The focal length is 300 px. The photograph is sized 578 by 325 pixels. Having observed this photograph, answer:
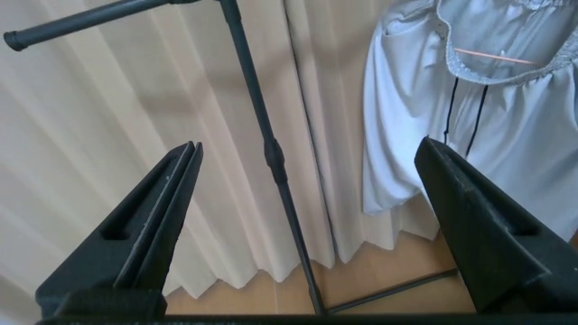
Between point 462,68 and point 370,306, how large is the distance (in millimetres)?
923

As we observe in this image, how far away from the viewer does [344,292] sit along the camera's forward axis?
1.150 m

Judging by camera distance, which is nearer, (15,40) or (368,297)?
(15,40)

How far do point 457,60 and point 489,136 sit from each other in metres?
0.143

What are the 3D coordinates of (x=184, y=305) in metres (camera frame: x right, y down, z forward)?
(-0.434, 0.620, 1.256)

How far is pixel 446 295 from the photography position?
1053 mm

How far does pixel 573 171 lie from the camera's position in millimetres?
448

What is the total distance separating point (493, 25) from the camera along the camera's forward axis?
0.437 metres

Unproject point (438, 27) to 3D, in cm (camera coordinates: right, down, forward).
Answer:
(24.5, -21.6, 46.8)

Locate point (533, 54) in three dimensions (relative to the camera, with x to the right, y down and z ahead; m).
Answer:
(0.353, -0.152, 0.415)

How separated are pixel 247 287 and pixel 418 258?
722mm

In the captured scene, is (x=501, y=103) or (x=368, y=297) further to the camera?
(x=368, y=297)

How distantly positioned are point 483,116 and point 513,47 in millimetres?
109

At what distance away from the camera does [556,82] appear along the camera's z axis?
1.269 feet

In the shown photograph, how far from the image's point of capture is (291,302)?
116.6 cm

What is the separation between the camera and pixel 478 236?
0.329ft

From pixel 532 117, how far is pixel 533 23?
0.440 ft

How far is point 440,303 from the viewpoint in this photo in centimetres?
103.8

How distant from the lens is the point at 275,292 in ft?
3.983

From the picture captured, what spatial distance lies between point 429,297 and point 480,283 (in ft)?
3.746
